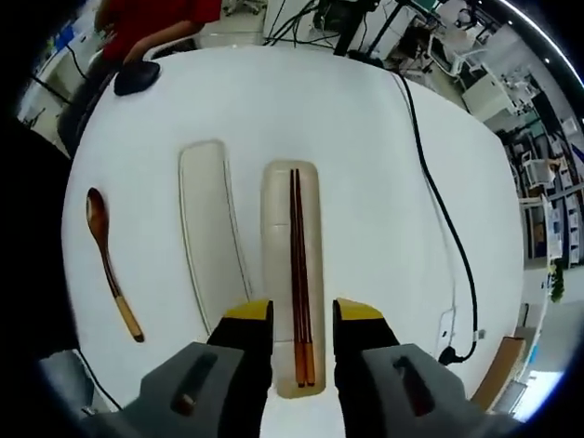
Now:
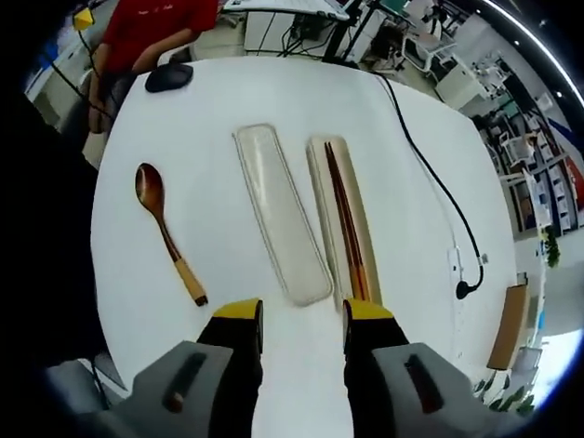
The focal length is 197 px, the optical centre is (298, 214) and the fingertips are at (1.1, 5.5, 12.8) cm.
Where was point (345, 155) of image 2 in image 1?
[313, 187]
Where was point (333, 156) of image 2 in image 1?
[298, 187]
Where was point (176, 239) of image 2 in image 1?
[116, 274]
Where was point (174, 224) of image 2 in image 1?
[114, 258]
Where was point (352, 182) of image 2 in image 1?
[315, 222]
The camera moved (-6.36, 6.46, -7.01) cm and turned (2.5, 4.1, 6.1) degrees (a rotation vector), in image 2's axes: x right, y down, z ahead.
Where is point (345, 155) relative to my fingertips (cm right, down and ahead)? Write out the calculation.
In image 1: (313, 187)
Lens distortion: small
Without the rotation = (313, 187) rotated by (-2.5, -4.1, -6.1) degrees = (296, 195)
Disparity in x = 296 − 345 = -49 px
Pixels from centre = 296 − 298 = -2 px
Depth = (focal length × move right − pixels from centre × move ahead) ÷ disparity = (197 × (-6.36) − (-2) × (-7.01)) ÷ (-49) = (-1252.92 − 14.02) ÷ (-49) = -1266.94 ÷ (-49) = 25.9 cm
Right of the camera ≈ 6.6 cm
Down from the camera ≈ -8.1 cm
From the fingertips = (right, down, depth) − fingertips = (6.6, -8.1, 25.9) − (1.1, 5.5, 12.8) = (5.5, -13.6, 13.1) cm
Between the fingers? no
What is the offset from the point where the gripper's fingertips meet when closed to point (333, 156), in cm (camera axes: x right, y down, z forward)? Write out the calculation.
In image 1: (298, 187)
Lens distortion: small
Without the rotation = (298, 187) rotated by (-2.5, -4.1, -6.1) degrees = (282, 197)
Disparity in x = 282 − 333 = -51 px
Pixels from centre = 282 − 298 = -16 px
Depth = (focal length × move right − pixels from centre × move ahead) ÷ disparity = (197 × (-6.36) − (-16) × (-7.01)) ÷ (-51) = (-1252.92 − 112.16) ÷ (-51) = -1365.08 ÷ (-51) = 26.8 cm
Right of the camera ≈ 5.0 cm
Down from the camera ≈ -8.1 cm
From the fingertips = (right, down, depth) − fingertips = (5.0, -8.1, 26.8) − (1.1, 5.5, 12.8) = (3.9, -13.6, 14.0) cm
Between the fingers? no
